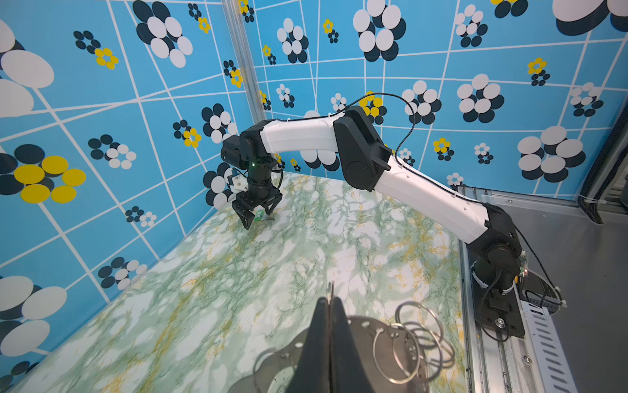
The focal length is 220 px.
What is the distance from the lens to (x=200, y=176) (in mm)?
691

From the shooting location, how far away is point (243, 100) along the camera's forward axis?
80.3cm

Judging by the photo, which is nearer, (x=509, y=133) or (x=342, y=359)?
(x=342, y=359)

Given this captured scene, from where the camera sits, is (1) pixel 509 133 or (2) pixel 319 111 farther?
(2) pixel 319 111

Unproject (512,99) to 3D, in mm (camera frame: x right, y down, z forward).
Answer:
(457, -191, 543)

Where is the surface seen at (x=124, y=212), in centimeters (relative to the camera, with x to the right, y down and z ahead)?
(-48.8, 6.8, 52.5)

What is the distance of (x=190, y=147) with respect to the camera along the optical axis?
2.129 ft

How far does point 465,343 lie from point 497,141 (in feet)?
1.591

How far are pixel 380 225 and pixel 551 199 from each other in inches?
18.93

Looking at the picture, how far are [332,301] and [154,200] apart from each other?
0.675 meters

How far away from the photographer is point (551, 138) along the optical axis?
0.549 m

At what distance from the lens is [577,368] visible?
325 mm

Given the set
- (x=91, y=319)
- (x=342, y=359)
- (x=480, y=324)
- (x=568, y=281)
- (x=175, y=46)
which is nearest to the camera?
(x=342, y=359)

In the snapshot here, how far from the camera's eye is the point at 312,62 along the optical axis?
0.698 meters

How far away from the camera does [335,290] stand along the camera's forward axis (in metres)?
0.462

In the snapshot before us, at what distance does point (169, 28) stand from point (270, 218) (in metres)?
0.534

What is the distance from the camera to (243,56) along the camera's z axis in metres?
0.749

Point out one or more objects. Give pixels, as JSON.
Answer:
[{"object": "tag", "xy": [259, 215]}]
